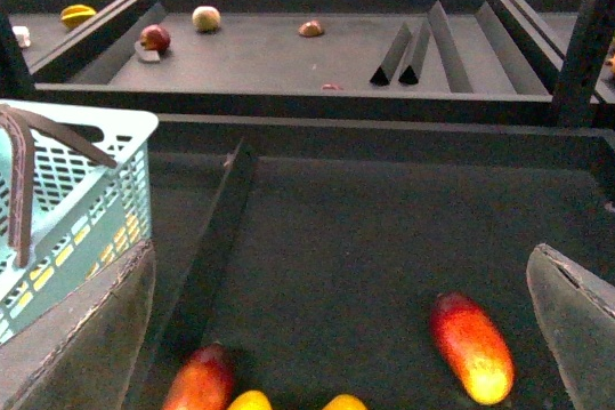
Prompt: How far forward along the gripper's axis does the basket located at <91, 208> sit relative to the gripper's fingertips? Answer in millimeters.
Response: 306 mm.

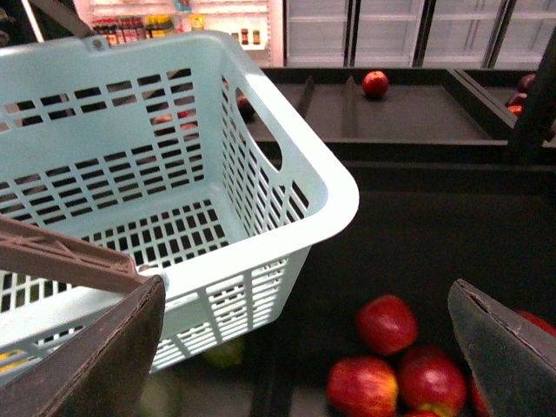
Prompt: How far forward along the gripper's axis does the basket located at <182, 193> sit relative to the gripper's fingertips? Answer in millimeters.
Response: 325 mm.

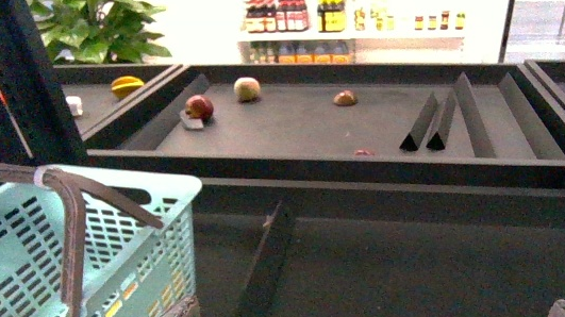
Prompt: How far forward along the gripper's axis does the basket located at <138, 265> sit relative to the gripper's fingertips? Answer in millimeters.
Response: 310 mm.

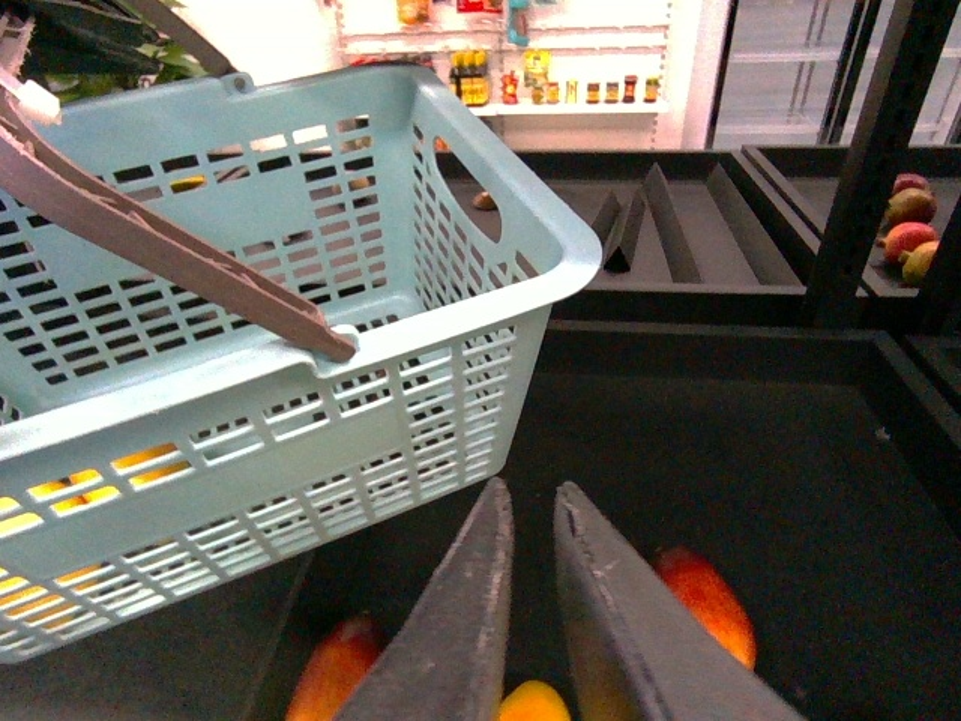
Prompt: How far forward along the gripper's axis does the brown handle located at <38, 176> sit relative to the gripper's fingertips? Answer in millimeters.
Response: 80 mm.

